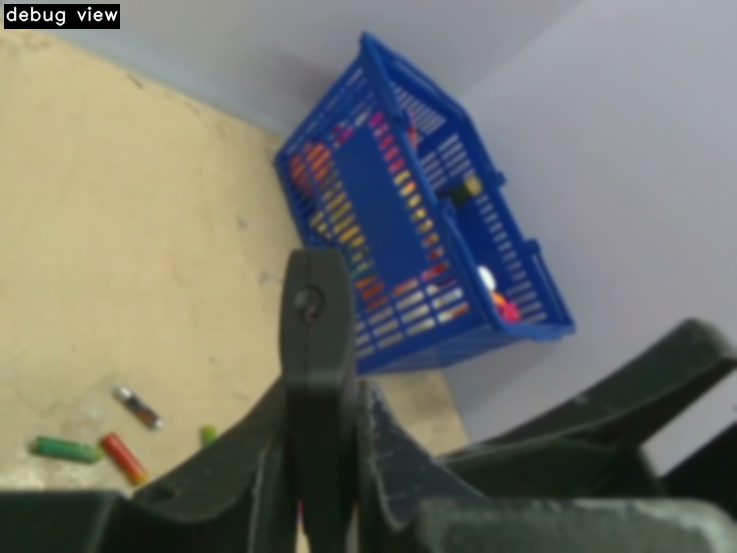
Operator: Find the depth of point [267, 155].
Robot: 751 mm
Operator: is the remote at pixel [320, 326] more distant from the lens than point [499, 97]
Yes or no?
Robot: no
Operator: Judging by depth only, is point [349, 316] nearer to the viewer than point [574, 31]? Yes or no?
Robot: yes
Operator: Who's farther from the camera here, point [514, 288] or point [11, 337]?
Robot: point [514, 288]
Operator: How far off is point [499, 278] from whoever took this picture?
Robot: 803 mm
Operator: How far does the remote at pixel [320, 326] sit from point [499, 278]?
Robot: 734 mm
